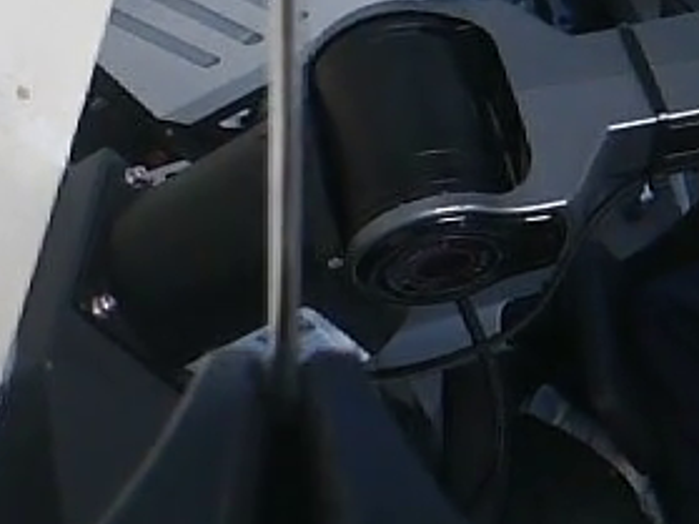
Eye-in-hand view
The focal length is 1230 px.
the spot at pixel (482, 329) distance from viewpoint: 47 centimeters
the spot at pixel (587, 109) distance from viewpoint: 41 centimeters
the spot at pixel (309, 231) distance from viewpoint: 42 centimeters
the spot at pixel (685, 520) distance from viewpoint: 112 centimeters
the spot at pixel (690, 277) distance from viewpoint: 114 centimeters
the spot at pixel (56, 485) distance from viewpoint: 43 centimeters
